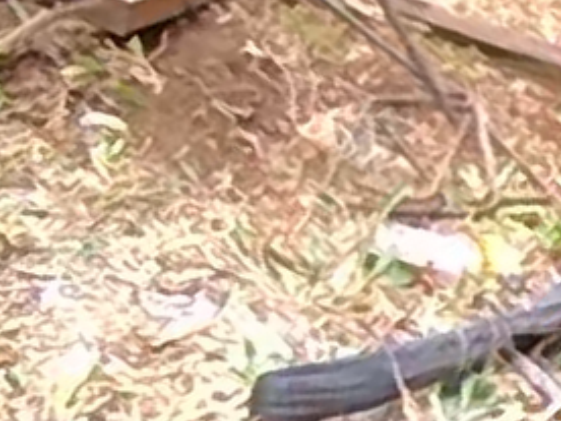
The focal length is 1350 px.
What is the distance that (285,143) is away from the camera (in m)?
1.309

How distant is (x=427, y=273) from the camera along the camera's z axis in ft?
3.658

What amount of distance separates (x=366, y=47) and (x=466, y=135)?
0.210 metres

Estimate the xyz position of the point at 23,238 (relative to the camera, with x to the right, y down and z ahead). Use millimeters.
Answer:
(-209, 23, 1089)

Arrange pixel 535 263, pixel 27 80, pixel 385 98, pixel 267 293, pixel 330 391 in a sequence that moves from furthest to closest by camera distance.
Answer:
pixel 385 98, pixel 27 80, pixel 535 263, pixel 267 293, pixel 330 391

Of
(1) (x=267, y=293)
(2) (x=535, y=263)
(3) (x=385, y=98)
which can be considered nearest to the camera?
(1) (x=267, y=293)

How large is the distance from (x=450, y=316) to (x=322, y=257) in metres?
0.119

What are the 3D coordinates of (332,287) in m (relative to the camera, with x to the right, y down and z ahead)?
(0.041, 0.062, 1.083)

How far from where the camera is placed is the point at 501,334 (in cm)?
98.6

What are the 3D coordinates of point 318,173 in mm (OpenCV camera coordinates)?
(34, -34, 1265)

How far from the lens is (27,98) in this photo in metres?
1.270

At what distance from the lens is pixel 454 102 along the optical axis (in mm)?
1454

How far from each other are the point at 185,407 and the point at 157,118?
435 mm

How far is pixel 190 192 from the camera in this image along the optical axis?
3.929 feet

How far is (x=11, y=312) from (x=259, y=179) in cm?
31.5

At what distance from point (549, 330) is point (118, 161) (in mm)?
422

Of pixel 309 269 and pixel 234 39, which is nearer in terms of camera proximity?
pixel 309 269

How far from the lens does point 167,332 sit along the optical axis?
39.24 inches

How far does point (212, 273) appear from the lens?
3.538 ft

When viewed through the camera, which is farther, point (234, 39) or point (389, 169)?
point (234, 39)

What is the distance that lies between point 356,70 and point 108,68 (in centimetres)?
29.4

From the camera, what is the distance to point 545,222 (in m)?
1.227

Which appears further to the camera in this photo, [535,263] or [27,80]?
[27,80]
